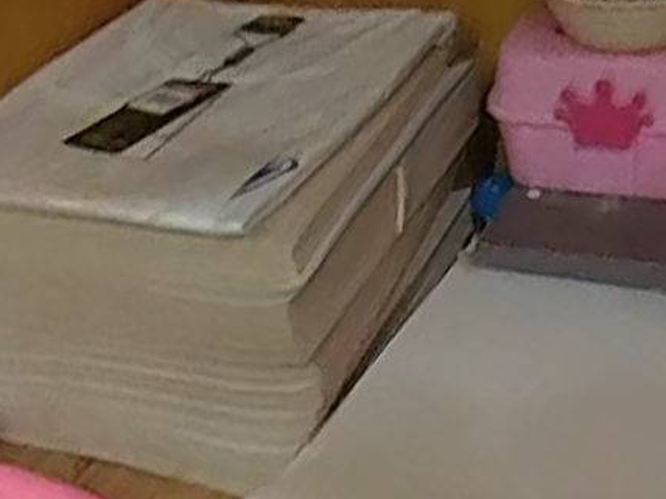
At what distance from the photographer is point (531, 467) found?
589 millimetres

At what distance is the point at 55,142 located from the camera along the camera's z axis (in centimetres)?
68.5

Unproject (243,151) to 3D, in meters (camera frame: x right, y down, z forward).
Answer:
(-0.053, -0.058, 0.644)

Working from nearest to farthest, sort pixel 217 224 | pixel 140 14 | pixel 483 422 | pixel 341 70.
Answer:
1. pixel 217 224
2. pixel 483 422
3. pixel 341 70
4. pixel 140 14

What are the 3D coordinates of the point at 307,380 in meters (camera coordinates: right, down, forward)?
(-0.014, 0.074, 0.609)

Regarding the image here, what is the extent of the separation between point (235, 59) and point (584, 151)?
25.7cm

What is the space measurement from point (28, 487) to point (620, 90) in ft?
1.476

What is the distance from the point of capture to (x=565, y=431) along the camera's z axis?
616mm

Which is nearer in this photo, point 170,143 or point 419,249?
point 170,143

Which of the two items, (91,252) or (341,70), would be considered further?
(341,70)

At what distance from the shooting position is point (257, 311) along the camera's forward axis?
1.956 feet

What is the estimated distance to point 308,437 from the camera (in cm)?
62.2

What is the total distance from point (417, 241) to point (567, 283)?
0.351 ft

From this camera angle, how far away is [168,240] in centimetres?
59.4

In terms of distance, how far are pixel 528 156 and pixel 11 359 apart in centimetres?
38.1

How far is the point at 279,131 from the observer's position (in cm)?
65.3

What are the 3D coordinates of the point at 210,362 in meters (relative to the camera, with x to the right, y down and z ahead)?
(-0.070, 0.066, 0.627)

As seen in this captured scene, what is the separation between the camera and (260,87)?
715mm

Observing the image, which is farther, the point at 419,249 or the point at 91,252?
the point at 419,249

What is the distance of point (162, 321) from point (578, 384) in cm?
25.2

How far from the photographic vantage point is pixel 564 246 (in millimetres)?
754

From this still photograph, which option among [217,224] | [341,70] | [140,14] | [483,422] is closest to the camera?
[217,224]

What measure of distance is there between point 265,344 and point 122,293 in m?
0.089
